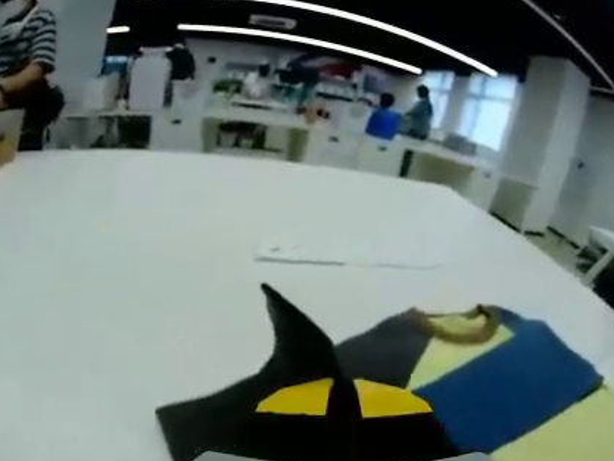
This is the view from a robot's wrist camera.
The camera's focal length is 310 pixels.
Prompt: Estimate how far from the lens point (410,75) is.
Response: 568.4 centimetres

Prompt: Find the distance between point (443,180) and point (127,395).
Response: 332.7 centimetres

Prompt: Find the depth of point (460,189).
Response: 280.0 centimetres

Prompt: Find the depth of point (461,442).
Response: 18.5 centimetres

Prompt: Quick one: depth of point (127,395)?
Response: 19.3 centimetres

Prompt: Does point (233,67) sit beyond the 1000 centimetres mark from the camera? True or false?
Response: false

